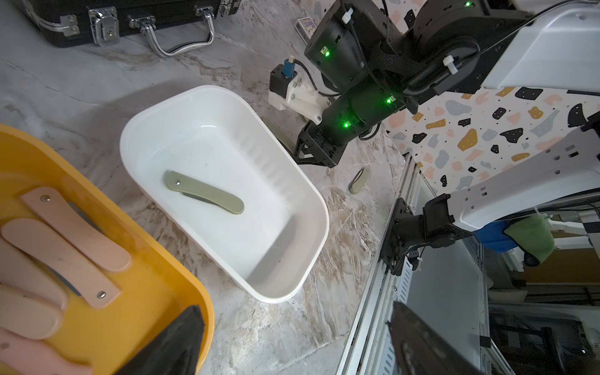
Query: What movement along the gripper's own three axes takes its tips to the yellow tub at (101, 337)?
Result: left: 6.9 in, down: 4.1 in, forward: 2.0 in
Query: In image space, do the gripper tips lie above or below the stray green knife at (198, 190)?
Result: below
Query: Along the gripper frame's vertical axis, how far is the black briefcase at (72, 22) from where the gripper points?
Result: up: 5.4 in
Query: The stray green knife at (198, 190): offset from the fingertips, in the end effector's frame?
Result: left: 4.8 in, down: 1.0 in, forward: 6.8 in
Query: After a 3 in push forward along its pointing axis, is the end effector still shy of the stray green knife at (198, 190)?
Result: yes
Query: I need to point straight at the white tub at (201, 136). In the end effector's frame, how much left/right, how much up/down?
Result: left: 5.2 in, up: 1.0 in
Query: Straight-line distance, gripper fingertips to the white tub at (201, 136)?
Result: ~10.6 in
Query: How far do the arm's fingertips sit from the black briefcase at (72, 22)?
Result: ~13.2 in
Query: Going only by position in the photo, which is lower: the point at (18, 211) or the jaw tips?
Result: the jaw tips
